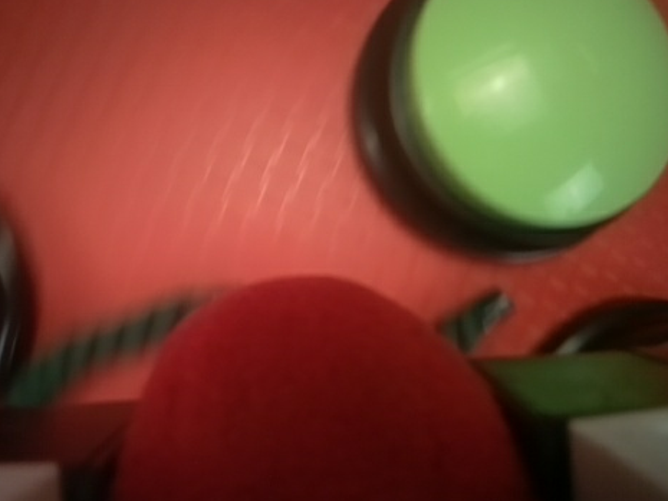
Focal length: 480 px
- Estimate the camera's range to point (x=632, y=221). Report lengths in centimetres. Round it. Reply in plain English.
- The camera is separated from point (x=632, y=221) by 15 cm.
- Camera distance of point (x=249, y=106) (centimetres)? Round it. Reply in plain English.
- The distance between the lens and point (x=249, y=106) is 14 cm.
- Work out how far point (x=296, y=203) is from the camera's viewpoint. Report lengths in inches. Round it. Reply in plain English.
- Seen from the camera, point (x=296, y=203) lies at a depth of 5 in.
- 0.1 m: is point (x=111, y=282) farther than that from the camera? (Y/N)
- Y
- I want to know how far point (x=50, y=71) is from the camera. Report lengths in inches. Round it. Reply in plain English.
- The distance between the lens and point (x=50, y=71) is 5 in.
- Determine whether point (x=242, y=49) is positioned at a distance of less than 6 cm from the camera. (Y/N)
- N
